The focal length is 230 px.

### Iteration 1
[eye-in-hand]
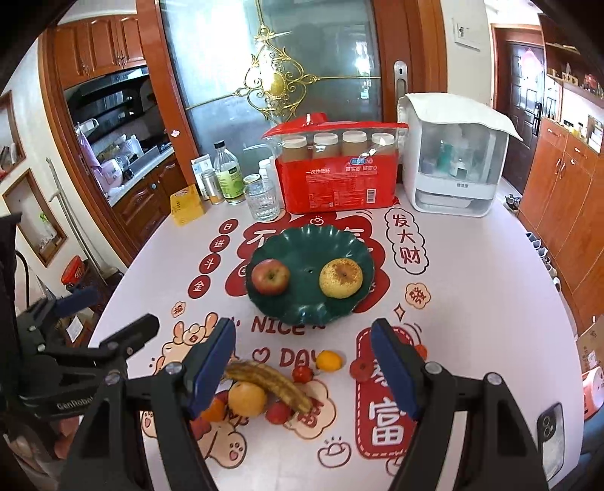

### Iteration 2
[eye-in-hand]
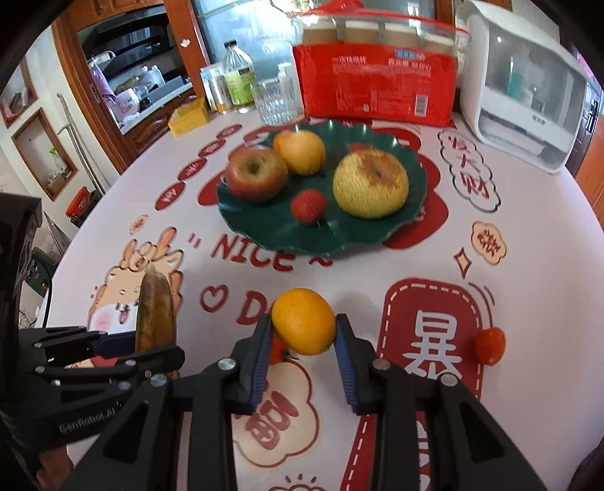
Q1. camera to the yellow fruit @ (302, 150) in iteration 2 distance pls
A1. roughly 23.4 centimeters

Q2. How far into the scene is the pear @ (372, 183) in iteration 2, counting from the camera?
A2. roughly 17.7 centimeters

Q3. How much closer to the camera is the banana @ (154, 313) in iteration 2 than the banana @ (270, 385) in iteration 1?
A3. 14.3 centimeters

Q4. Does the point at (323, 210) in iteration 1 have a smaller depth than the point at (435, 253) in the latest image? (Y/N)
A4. N

